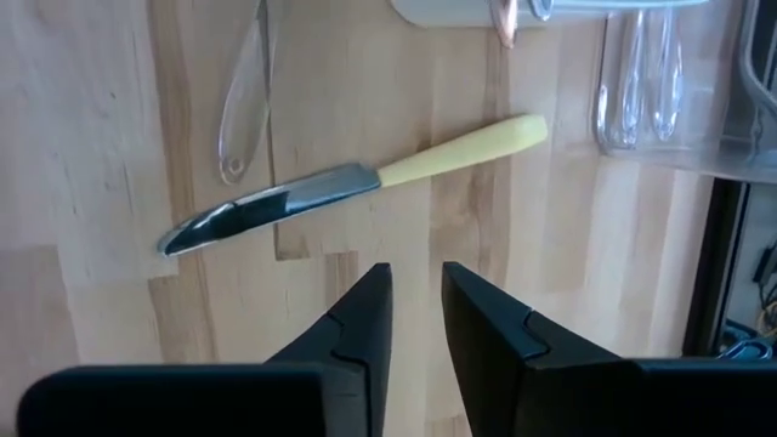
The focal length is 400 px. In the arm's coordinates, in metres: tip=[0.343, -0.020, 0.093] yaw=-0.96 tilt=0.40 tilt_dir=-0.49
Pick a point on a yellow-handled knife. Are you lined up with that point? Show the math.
Yellow-handled knife: pixel (363, 182)
Spot straight below the gripper: (336, 217)
Error right in the picture ≈ 0.014 m
Error up in the picture ≈ 0.017 m
Picture right, in the arm's axes = (cos(yaw), sin(yaw)) = (cos(-0.96), sin(-0.96)) = (0.574, -0.819)
Picture up, in the arm's axes = (-sin(yaw), cos(yaw)) = (0.819, 0.574)
Move = error right × picture right + error up × picture up = 0.014 × (0.574, -0.819) + 0.017 × (0.819, 0.574) = (0.022, -0.002) m
Target = tip + move = (0.343, -0.020) + (0.022, -0.002) = (0.365, -0.022) m
Distance to move = √(0.022² + (-0.002)²) = 0.022 m
Lined up (within 0.02 m)? 0.022 ≥ 0.02, so no
